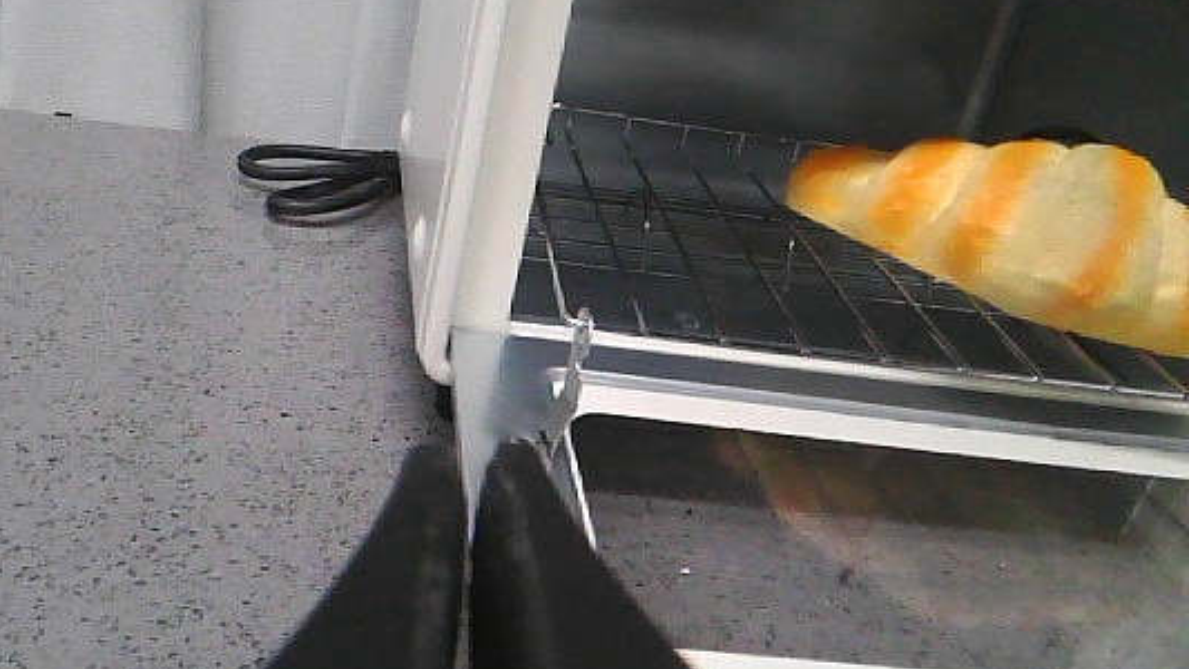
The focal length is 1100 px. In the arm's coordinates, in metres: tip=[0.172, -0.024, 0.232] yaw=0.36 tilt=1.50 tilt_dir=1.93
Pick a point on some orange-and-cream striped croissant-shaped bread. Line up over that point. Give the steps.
Orange-and-cream striped croissant-shaped bread: at (1067, 235)
Spot straight below the gripper: below the picture
Gap right in the picture: about 0.181 m
Gap up in the picture: about 0.202 m
Picture right, in the arm's axes = (cos(yaw), sin(yaw)) = (cos(0.36), sin(0.36)) = (0.936, 0.352)
Picture up, in the arm's axes = (-sin(yaw), cos(yaw)) = (-0.352, 0.936)
Move = gap right * picture right + gap up * picture up = 0.181 * (0.936, 0.352) + 0.202 * (-0.352, 0.936) = (0.098, 0.253) m
New position = tip + move = (0.172, -0.024) + (0.098, 0.253) = (0.270, 0.229) m
Length of the move = sqrt(0.098^2 + 0.253^2) = 0.271 m
Lined up before moving (within 0.02 m)? 0.271 >= 0.02, so no
